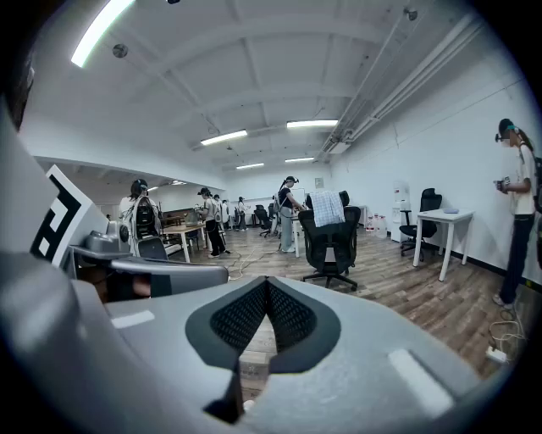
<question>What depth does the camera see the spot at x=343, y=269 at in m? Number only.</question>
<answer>1.04</answer>
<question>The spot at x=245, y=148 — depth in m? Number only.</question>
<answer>4.62</answer>
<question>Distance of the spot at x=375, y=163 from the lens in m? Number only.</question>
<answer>2.72</answer>
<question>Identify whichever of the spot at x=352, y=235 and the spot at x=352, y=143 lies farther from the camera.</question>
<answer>spot at x=352, y=143</answer>
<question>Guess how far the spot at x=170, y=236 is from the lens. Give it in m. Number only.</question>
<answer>3.78</answer>
